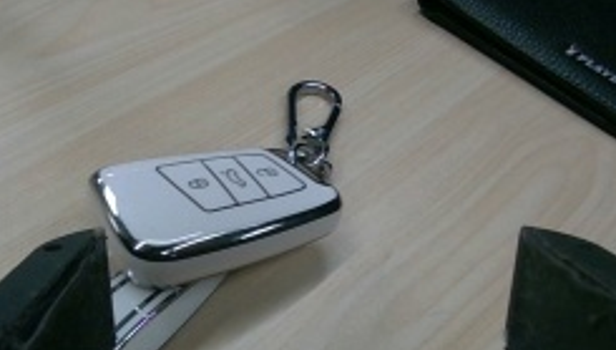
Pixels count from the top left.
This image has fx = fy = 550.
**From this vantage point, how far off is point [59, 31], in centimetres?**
Approximately 24.2 centimetres.

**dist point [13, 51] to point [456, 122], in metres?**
Approximately 0.189 metres.

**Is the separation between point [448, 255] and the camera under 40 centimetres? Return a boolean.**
True

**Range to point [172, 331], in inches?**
Approximately 5.5 inches.

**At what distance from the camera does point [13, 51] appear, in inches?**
Approximately 9.0 inches.

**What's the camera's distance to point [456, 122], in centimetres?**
Approximately 23.1 centimetres.

